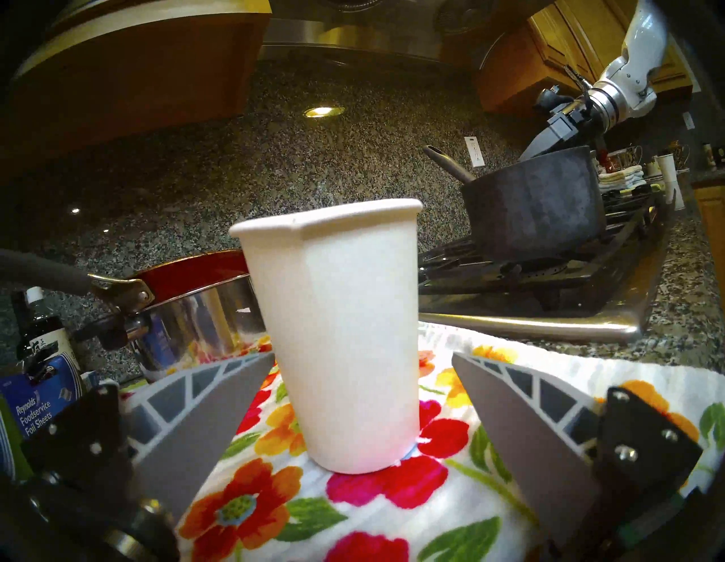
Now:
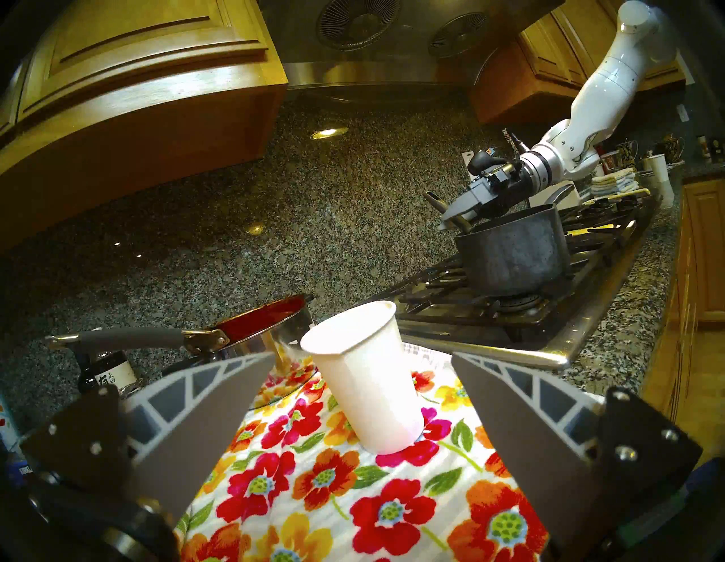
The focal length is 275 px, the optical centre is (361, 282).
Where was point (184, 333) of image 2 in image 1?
[93, 278]
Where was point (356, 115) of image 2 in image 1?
[352, 83]
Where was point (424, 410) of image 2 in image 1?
[421, 405]
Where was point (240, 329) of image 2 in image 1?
[169, 284]
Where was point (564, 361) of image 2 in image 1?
[633, 329]
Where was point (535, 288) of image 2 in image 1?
[566, 251]
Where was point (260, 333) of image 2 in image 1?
[198, 292]
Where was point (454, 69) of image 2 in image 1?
[459, 50]
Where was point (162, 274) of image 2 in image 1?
[115, 234]
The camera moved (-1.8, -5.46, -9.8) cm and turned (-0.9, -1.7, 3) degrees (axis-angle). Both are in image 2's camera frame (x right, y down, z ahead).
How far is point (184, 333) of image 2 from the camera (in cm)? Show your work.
Match in image 1: (93, 278)
Lens distortion: too large to triangulate
Depth by eye ≈ 30.3 cm
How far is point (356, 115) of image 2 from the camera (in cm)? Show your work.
Match in image 1: (352, 83)
Lens distortion: too large to triangulate
Depth by eye ≈ 79.2 cm
